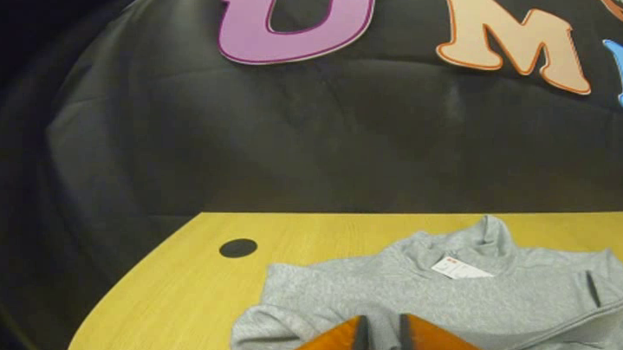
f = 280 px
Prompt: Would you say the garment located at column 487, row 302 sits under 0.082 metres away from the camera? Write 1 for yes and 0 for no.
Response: 0

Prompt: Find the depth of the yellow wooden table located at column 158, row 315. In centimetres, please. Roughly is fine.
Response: 22 centimetres

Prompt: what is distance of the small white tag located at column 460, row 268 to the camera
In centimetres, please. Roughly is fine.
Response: 25 centimetres

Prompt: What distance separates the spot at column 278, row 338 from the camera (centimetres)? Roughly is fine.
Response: 17 centimetres

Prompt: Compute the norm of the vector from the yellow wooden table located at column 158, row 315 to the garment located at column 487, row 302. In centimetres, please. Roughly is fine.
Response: 33 centimetres

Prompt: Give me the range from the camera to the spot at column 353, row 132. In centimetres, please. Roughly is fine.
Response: 41 centimetres

